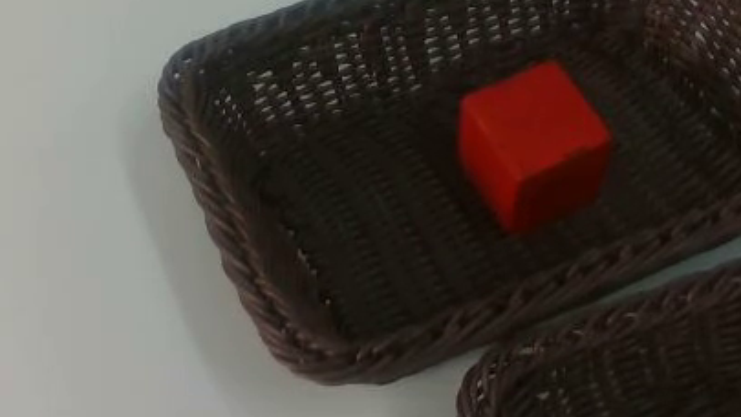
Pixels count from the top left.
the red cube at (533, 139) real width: 6.5 cm
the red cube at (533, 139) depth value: 48.3 cm
